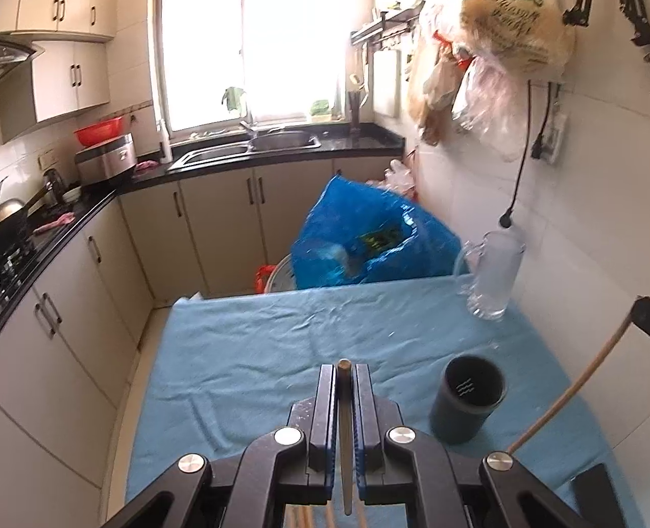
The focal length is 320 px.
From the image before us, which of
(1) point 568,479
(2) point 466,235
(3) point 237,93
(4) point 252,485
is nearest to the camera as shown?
(4) point 252,485

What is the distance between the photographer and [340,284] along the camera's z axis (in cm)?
82.1

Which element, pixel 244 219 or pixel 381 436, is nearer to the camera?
pixel 381 436

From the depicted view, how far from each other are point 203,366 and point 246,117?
1555mm

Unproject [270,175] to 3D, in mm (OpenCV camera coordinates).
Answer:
(-256, -418, 1422)

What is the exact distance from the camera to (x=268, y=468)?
0.210ft

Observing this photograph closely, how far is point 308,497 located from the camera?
0.208ft

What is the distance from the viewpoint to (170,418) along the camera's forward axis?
38.4 cm

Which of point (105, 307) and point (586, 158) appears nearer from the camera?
point (586, 158)

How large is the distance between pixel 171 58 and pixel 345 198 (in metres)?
1.729

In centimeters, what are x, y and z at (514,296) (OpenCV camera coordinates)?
(50.3, 7.8, 72.2)

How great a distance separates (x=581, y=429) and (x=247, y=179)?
1.492 metres

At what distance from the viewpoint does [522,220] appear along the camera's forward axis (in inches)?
26.12

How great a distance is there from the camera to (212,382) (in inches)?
17.54

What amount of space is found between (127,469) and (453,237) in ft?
4.848

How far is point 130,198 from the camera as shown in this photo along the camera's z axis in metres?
1.353

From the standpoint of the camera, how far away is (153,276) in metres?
1.624

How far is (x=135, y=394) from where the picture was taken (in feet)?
3.963

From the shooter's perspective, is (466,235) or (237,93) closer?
(466,235)

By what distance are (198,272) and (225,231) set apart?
312 mm

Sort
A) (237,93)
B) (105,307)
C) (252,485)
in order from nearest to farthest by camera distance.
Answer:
(252,485), (105,307), (237,93)

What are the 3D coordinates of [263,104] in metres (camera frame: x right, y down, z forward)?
(-0.403, -1.031, 1.811)

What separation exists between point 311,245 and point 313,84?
1464 mm
